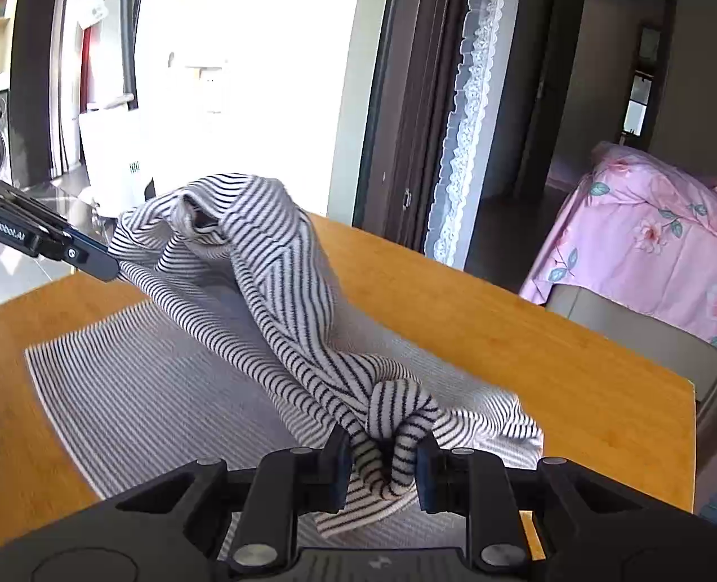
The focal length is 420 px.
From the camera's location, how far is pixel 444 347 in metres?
0.35

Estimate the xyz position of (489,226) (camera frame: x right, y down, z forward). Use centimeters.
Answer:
(73.7, -37.6, 229.4)

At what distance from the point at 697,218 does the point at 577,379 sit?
956 mm

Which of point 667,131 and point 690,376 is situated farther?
point 667,131

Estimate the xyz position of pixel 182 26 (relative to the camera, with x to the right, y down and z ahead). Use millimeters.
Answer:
(-438, -665, 824)

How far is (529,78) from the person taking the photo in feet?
8.10

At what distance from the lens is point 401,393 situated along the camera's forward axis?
0.413 ft

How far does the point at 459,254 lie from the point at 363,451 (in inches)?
37.48

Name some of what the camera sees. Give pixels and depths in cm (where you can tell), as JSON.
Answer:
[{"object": "lace curtain", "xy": [463, 115]}, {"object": "table", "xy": [571, 357], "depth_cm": 36.2}]

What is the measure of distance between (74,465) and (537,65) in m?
3.22

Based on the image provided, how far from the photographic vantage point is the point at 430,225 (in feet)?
3.23

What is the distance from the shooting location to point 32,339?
0.29 metres

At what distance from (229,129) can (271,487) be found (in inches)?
35.52

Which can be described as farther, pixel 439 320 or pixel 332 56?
pixel 332 56

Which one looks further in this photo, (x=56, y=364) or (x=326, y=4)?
(x=326, y=4)

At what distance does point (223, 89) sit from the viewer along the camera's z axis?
81.4 centimetres

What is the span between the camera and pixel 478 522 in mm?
62

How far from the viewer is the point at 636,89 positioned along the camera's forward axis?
2.86 meters
